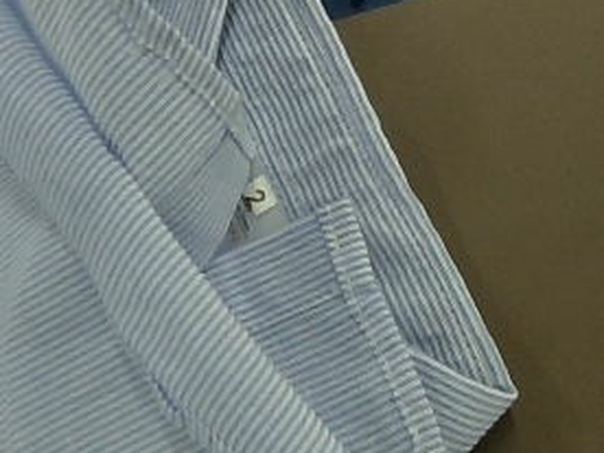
Query: Less than 14 centimetres between the lens and the point at x=7, y=20?
Result: No
Query: The point at x=254, y=292: less than 40 centimetres from camera?
Result: Yes
Query: What's the z-distance of the point at x=550, y=292 from the camera (centimeters)? Digits only.
Result: 27.5
